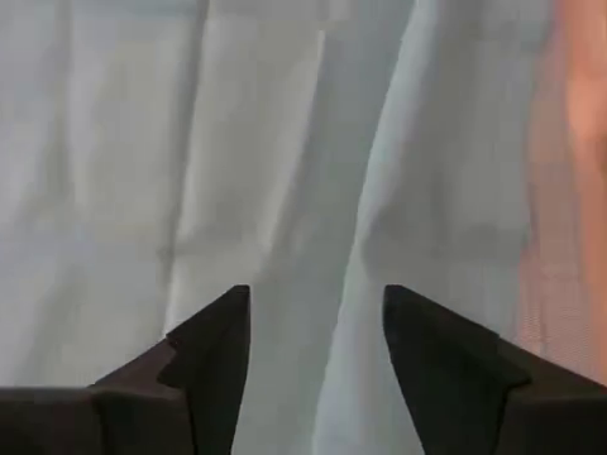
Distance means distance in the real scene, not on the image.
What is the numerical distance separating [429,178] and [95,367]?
0.572 feet

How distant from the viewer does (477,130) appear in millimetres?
214

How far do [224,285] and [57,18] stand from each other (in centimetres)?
15.3

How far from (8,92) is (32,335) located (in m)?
0.111

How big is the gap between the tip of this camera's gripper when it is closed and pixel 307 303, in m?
0.073

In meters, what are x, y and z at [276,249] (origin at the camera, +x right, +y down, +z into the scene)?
(-0.012, 0.010, 0.183)

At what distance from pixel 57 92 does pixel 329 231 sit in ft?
0.468

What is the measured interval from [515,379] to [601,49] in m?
0.260

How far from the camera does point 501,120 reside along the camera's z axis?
219 millimetres

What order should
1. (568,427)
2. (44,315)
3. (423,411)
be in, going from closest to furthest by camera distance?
(568,427), (423,411), (44,315)

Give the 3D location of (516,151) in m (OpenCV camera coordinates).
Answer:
(0.110, -0.039, 0.217)

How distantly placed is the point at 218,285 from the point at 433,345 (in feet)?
0.380

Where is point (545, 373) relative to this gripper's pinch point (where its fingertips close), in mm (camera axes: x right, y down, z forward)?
(33, 2, -46)

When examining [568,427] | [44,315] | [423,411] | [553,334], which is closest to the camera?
[568,427]

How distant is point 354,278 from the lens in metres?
0.189

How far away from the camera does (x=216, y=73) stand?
0.648 ft

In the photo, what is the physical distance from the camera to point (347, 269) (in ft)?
0.620

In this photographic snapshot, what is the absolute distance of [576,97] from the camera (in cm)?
23.4

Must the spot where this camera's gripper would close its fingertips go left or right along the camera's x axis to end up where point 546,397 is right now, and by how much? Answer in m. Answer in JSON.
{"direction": "right", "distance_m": 0.027}

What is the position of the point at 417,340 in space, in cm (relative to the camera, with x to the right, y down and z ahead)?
(2.4, 2.4, 8.6)

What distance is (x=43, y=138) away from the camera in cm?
18.0

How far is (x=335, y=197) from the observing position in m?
0.194

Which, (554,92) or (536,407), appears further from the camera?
(554,92)

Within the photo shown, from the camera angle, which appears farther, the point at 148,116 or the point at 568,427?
the point at 148,116

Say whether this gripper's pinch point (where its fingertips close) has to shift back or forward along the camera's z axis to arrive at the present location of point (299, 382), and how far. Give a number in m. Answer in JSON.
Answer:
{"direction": "forward", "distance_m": 0.066}

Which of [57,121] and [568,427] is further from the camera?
[57,121]

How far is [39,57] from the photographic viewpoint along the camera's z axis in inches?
7.34
